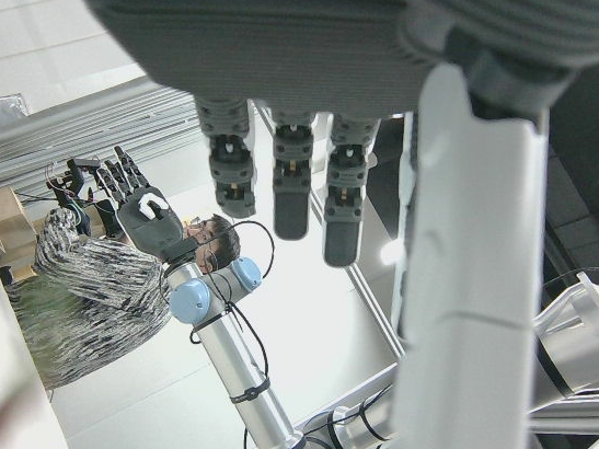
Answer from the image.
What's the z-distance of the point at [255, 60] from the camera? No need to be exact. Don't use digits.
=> Four inches.
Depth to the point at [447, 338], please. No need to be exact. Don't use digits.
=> Three inches.
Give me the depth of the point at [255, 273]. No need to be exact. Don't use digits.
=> Thirty-eight inches.
